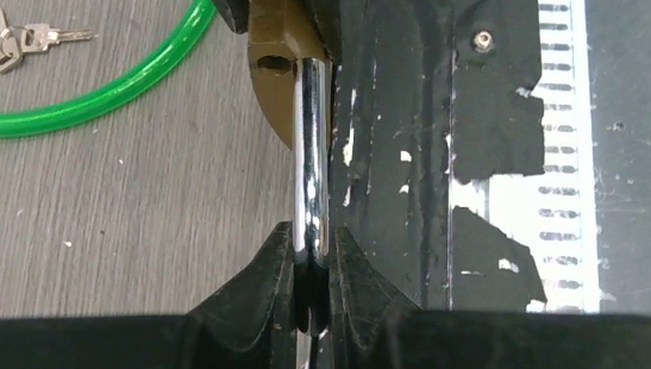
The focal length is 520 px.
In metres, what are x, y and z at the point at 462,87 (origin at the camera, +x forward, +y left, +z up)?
(0.259, -0.069, 0.049)

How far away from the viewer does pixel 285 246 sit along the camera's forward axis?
119 millimetres

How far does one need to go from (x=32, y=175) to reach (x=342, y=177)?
0.539 feet

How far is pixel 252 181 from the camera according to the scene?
0.26 meters

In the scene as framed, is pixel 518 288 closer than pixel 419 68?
Yes

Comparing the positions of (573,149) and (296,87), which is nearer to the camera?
(296,87)

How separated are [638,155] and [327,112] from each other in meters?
0.20

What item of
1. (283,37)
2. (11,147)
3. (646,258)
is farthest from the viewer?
(11,147)

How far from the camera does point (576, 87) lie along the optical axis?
10.08 inches

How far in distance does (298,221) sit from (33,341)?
0.08 metres

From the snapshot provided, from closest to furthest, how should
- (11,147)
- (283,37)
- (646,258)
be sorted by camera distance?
(283,37) → (646,258) → (11,147)

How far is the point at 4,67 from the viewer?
280 mm

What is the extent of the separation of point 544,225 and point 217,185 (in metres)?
0.16

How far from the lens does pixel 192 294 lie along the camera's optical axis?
0.25 metres

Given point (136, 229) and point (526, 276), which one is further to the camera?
point (136, 229)

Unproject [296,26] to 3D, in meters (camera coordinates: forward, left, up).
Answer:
(0.120, 0.007, 0.037)

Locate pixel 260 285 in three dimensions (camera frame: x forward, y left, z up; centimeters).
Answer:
(9.5, 1.2, -1.9)

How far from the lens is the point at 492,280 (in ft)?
0.79

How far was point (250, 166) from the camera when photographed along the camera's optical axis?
0.26 m

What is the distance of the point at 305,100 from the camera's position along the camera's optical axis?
0.12m

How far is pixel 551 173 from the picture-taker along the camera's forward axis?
24.8cm

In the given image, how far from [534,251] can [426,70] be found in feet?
0.34

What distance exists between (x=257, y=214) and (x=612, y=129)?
17.9 centimetres
